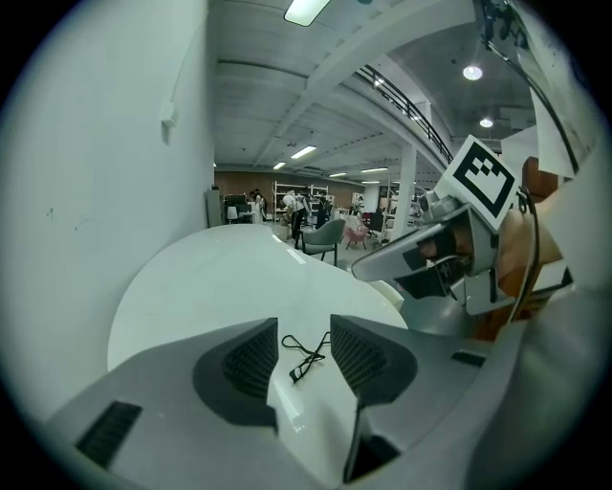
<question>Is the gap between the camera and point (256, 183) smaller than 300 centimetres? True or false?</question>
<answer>false</answer>
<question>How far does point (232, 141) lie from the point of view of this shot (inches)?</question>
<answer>125.8</answer>
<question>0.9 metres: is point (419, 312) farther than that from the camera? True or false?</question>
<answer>true</answer>
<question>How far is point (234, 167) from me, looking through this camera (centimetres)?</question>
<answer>467.0</answer>
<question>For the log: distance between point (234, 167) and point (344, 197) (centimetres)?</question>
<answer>441.8</answer>
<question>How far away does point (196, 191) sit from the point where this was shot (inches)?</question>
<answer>40.7</answer>
